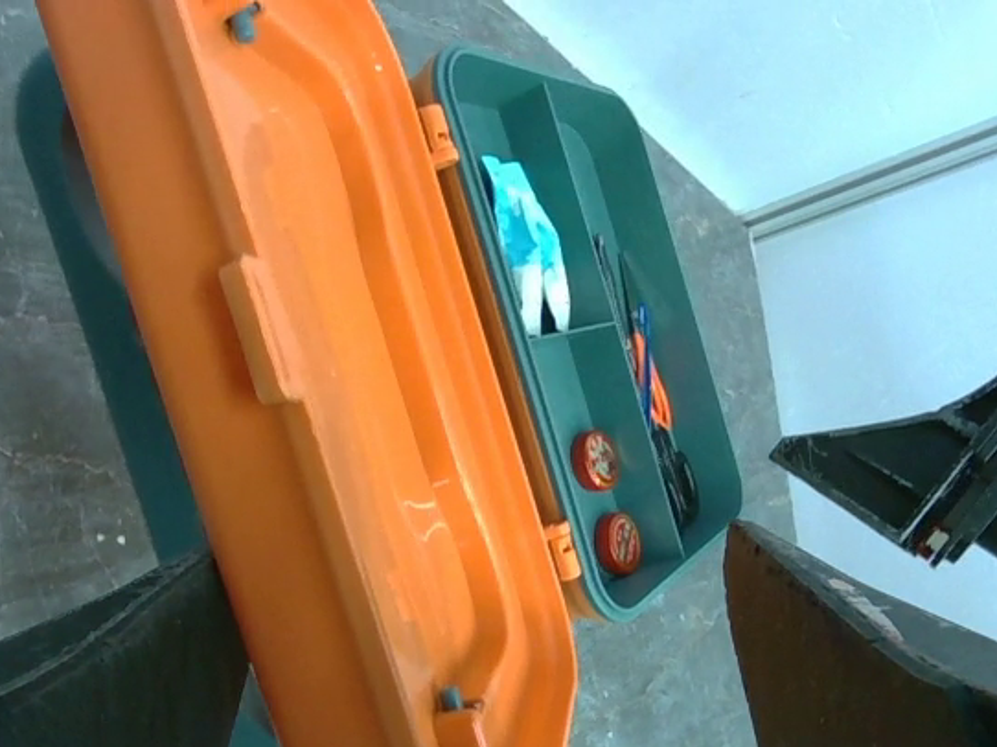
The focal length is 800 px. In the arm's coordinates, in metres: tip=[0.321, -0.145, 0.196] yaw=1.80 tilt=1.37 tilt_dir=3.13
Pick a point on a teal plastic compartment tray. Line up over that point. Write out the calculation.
Teal plastic compartment tray: at (545, 120)
Going straight down, the gripper lands at: (68, 637)
Gap right in the image ≈ 0.103 m
Gap up in the image ≈ 0.213 m
Image right, in the arm's axes = (cos(yaw), sin(yaw)) = (cos(1.80), sin(1.80)) = (-0.227, 0.974)
Image up, in the arm's axes = (-sin(yaw), cos(yaw)) = (-0.974, -0.227)
Move = gap right × image right + gap up × image up = 0.103 × (-0.227, 0.974) + 0.213 × (-0.974, -0.227) = (-0.231, 0.052) m
Target = tip + move = (0.321, -0.145) + (-0.231, 0.052) = (0.090, -0.093) m
Distance to move = √((-0.231)² + 0.052²) = 0.237 m
Lined up before moving (within 0.02 m)? 0.237 ≥ 0.02, so no
